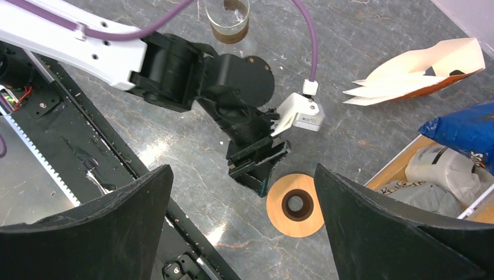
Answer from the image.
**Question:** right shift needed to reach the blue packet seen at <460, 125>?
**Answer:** yes

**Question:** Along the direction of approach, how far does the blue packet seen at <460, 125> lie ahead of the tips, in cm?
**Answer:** 12.6cm

